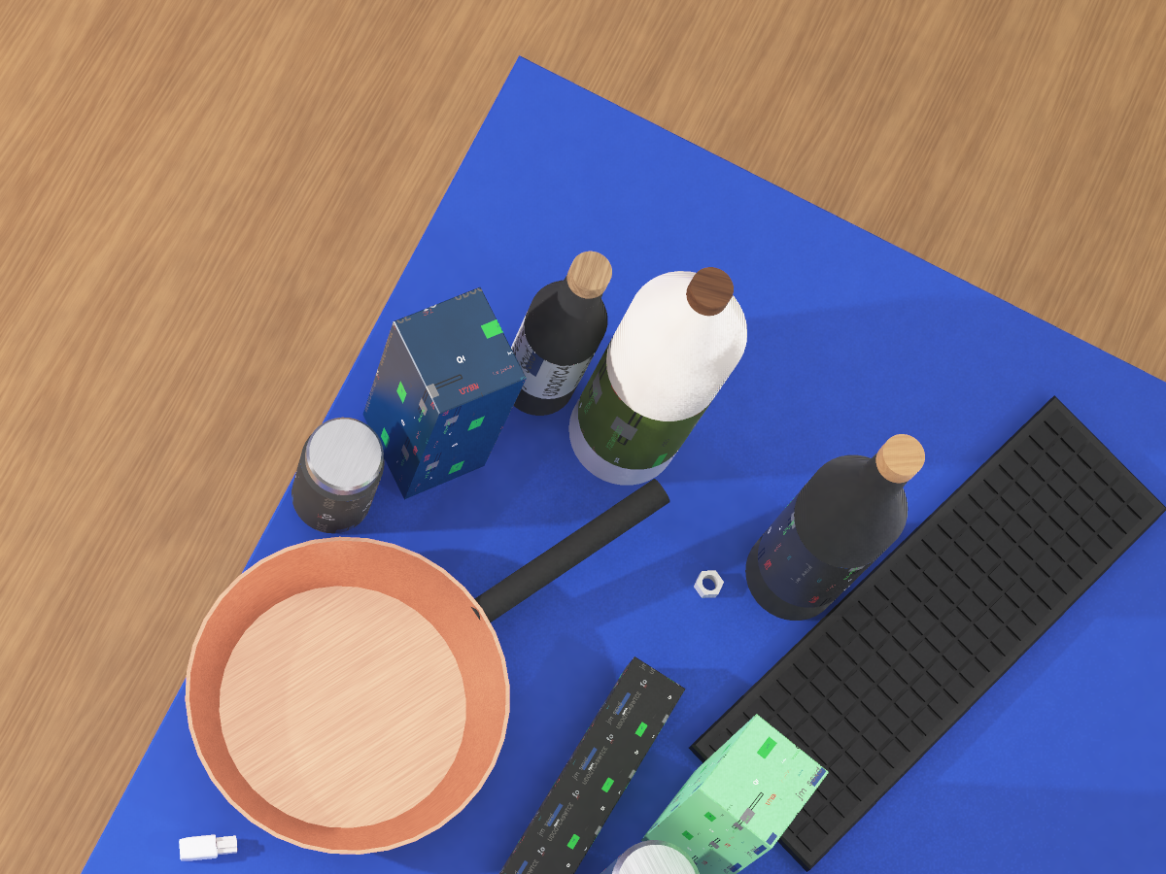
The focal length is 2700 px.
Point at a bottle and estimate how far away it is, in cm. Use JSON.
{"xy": [562, 334], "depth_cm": 199.3}
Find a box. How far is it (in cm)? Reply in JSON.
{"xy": [739, 799], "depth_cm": 186.2}
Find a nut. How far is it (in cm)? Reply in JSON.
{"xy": [712, 577], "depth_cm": 211.4}
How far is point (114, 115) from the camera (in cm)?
290.8
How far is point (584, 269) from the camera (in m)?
1.93
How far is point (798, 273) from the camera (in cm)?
222.0
